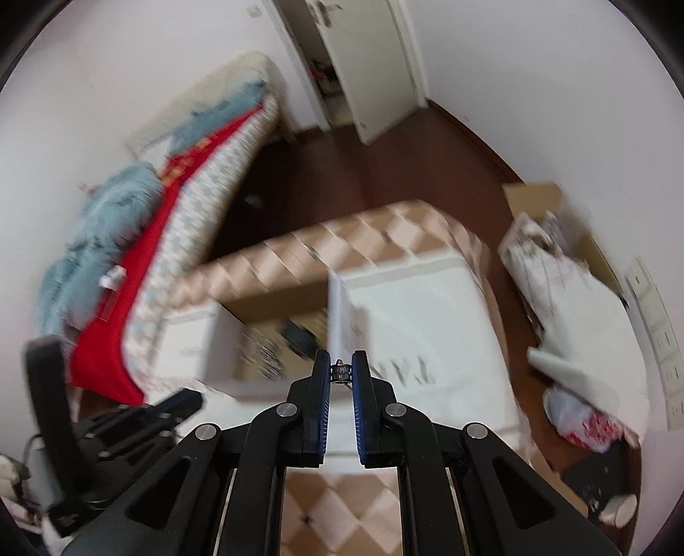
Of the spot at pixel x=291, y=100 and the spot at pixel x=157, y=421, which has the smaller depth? That would be the spot at pixel x=157, y=421.
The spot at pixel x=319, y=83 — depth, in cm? 285.9 centimetres, roughly.
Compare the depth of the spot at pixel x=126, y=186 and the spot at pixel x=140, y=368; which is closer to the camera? The spot at pixel x=140, y=368 is closest.
